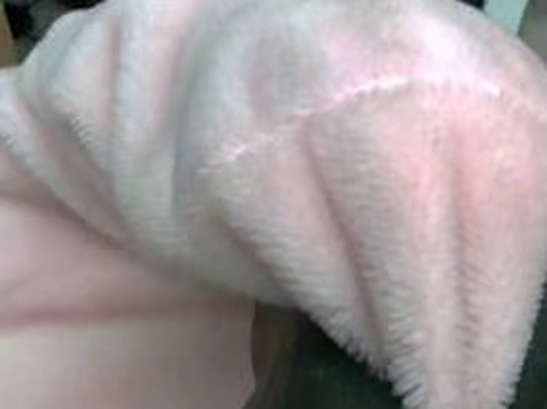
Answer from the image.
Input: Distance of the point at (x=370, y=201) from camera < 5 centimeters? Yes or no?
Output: No.
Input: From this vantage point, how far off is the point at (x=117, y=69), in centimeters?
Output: 10 centimeters.
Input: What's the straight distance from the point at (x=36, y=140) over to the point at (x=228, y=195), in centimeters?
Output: 5 centimeters.
